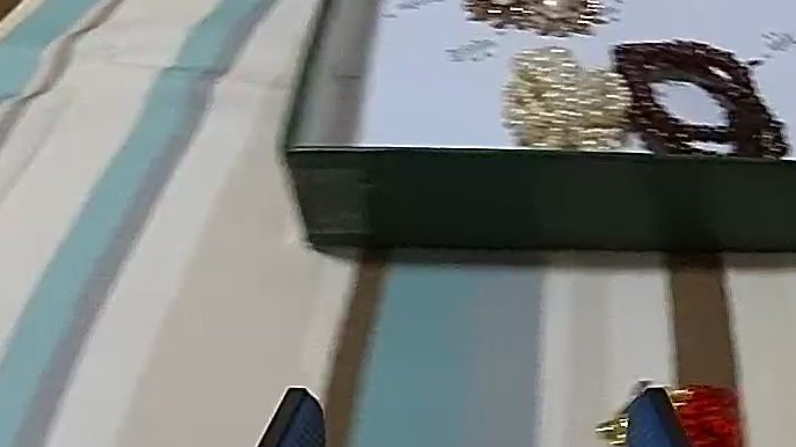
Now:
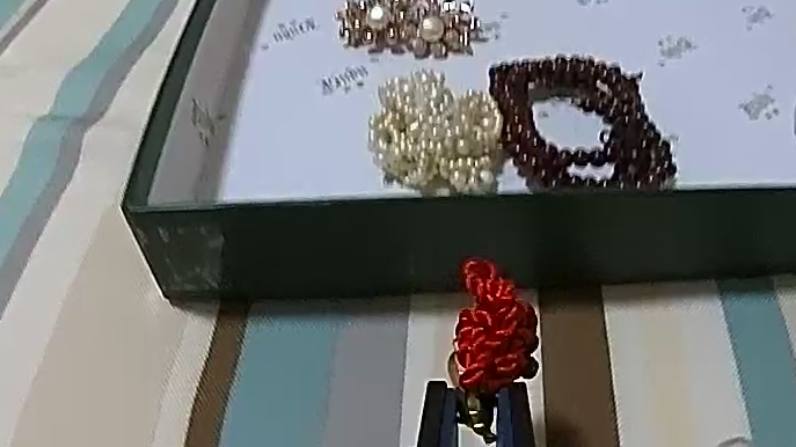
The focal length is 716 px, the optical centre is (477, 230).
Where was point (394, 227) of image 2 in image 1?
[537, 181]
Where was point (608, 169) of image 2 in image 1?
[729, 146]
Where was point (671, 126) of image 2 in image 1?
[780, 113]
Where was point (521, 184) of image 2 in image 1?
[651, 153]
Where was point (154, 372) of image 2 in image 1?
[294, 311]
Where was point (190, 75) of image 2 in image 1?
[330, 34]
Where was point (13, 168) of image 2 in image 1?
[138, 114]
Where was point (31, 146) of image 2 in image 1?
[157, 95]
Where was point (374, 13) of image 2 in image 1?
out of view
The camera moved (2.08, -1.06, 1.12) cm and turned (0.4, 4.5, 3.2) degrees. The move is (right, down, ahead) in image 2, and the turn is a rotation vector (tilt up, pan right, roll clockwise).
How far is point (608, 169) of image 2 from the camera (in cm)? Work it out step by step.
In image 1: (729, 146)
Lens distortion: too large to triangulate
Depth: about 20.8 cm
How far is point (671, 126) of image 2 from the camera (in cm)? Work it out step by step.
In image 1: (780, 113)
Lens distortion: too large to triangulate
Depth: about 23.6 cm
